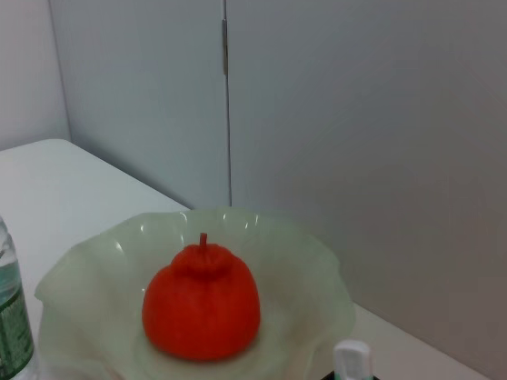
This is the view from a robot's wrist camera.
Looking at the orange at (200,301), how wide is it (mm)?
85 millimetres
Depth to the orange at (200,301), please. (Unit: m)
0.38 metres
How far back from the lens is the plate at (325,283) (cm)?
40 centimetres
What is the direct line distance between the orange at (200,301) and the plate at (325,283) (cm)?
9 centimetres
